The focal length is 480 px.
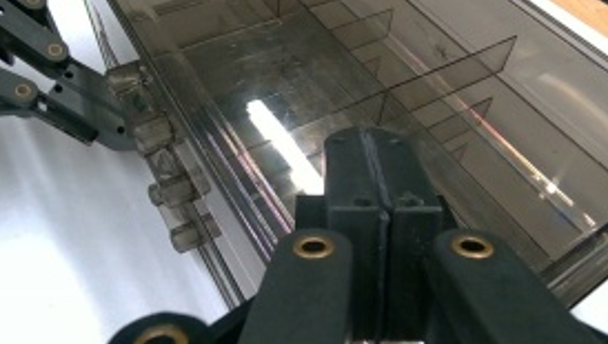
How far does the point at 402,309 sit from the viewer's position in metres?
0.080

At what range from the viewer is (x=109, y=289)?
8.11 inches

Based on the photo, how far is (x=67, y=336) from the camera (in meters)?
0.195

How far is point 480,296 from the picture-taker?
0.060 metres

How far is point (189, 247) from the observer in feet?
0.650

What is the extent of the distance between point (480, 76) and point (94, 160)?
186mm

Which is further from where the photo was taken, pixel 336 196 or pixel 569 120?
pixel 569 120

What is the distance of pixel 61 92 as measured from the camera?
184 millimetres

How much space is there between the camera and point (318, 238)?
0.237 feet

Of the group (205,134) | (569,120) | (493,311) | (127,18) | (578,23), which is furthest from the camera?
(578,23)

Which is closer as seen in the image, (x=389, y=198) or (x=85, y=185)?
(x=389, y=198)

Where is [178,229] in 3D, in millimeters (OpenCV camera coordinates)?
(-50, 23, 198)

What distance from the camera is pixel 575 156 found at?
0.176 metres

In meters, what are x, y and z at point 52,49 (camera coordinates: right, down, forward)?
(-0.096, -0.047, 0.183)

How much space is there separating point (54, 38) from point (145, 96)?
6.4 cm

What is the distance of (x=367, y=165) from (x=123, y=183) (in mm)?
175

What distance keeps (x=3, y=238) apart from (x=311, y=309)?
8.15 inches

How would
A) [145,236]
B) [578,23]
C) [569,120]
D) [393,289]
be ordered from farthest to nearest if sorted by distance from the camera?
[578,23] → [145,236] → [569,120] → [393,289]

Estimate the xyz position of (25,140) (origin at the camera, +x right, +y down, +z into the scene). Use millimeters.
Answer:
(-141, -16, 250)

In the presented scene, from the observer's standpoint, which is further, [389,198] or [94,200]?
[94,200]

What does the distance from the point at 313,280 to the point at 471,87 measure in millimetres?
152

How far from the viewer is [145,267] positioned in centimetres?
21.2

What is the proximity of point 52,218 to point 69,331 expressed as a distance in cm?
5.5
